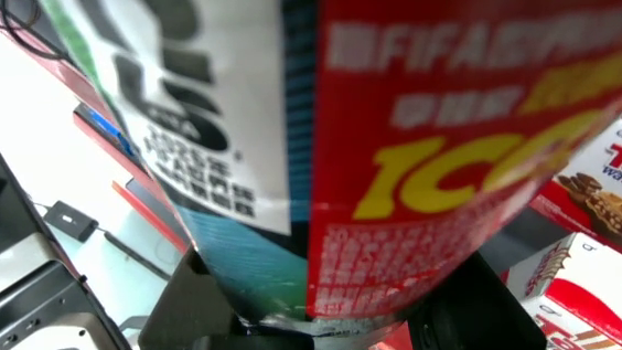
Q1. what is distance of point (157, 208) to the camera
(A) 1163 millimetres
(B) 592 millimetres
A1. (A)

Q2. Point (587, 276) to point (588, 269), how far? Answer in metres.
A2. 0.003 metres

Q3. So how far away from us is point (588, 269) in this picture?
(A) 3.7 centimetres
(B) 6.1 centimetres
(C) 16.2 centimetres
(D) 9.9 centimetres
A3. (C)

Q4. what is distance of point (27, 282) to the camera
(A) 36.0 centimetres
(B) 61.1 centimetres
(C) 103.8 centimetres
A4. (A)

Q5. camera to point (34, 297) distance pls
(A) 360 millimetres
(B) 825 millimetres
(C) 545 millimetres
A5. (A)

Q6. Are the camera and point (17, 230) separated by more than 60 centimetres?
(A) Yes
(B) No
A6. (B)

